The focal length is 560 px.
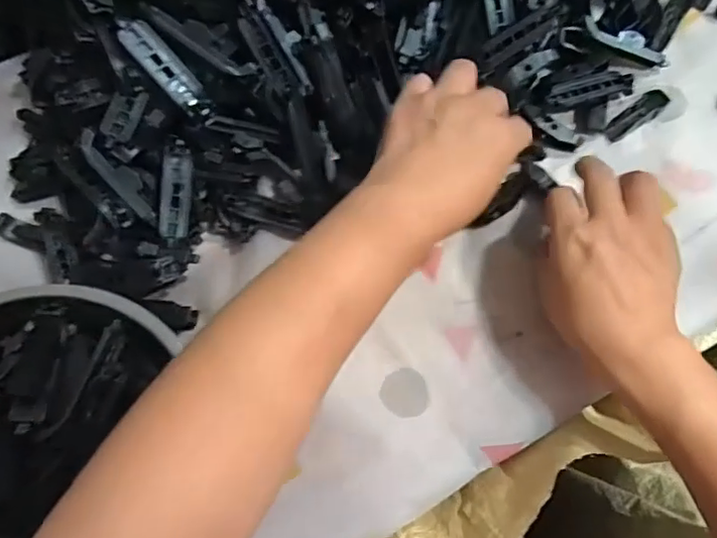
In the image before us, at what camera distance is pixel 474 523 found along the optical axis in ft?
1.157

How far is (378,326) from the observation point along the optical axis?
385mm

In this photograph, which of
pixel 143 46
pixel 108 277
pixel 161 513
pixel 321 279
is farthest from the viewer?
pixel 108 277

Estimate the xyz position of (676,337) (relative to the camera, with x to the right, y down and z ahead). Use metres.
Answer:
(0.178, 0.038, 0.298)

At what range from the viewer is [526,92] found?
16.04 inches

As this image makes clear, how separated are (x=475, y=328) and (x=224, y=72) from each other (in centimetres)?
23.9

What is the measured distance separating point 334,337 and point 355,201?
0.227ft

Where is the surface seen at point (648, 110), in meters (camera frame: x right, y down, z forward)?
(0.217, -0.118, 0.396)

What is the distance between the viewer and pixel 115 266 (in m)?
0.404

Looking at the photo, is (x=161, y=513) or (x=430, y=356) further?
(x=430, y=356)

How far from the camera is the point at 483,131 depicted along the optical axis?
306 millimetres

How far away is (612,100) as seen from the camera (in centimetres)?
41.2

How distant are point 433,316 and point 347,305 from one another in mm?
127

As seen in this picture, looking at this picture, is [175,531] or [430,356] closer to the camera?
[175,531]

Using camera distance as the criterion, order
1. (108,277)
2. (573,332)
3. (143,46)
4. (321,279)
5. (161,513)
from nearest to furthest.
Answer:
(161,513), (321,279), (573,332), (143,46), (108,277)

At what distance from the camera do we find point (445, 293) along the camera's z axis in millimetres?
389

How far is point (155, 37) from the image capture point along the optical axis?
0.365 m

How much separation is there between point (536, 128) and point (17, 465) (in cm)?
37.7

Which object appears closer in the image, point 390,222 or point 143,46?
point 390,222

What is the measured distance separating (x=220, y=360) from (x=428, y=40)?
0.273m

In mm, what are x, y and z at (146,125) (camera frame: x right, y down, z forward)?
(-140, -97, 393)

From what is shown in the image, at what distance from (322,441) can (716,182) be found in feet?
1.067

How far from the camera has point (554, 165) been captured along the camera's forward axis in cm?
39.7
